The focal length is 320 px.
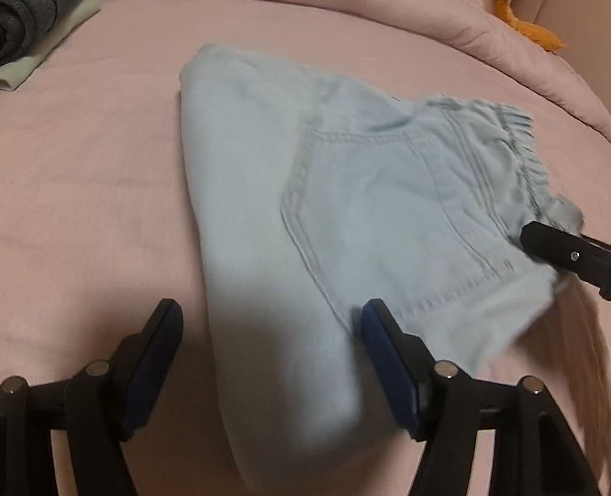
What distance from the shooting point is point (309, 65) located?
25.1 centimetres

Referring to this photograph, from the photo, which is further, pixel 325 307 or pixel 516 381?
pixel 516 381

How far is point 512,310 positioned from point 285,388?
108mm

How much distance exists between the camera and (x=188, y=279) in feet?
0.423

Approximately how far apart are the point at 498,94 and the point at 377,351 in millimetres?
440

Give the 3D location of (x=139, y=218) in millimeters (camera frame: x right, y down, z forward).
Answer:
(-77, -13, 136)

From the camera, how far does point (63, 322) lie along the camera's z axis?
10.1cm

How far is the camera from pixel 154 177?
0.491ft

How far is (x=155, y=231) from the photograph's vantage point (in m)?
0.135

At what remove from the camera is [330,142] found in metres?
0.156

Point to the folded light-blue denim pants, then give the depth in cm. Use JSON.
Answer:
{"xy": [328, 206], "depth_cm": 13.9}

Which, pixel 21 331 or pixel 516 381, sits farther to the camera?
pixel 516 381

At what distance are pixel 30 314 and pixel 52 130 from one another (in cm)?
12.2

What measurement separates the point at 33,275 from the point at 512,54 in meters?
0.690

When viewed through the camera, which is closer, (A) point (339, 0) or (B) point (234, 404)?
(B) point (234, 404)

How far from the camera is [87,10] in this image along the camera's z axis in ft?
0.701

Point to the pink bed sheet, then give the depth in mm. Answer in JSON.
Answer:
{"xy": [13, 195], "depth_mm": 117}

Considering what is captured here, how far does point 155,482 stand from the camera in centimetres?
8.3

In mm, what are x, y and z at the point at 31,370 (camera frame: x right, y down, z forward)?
(-107, 53, 86)
